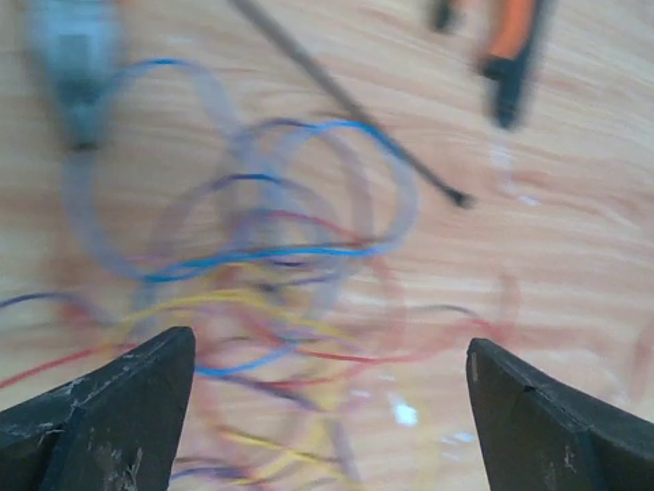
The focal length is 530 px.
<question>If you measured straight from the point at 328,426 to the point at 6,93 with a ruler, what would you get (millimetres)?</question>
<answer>193 mm.</answer>
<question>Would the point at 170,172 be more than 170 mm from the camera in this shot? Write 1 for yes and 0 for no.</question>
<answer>1</answer>
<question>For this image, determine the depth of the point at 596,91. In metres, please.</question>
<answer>0.393 m.</answer>
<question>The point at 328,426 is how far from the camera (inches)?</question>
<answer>9.6 in.</answer>
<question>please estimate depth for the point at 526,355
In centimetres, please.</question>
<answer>31.3 cm.</answer>
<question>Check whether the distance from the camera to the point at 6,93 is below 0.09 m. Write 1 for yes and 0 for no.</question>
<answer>0</answer>
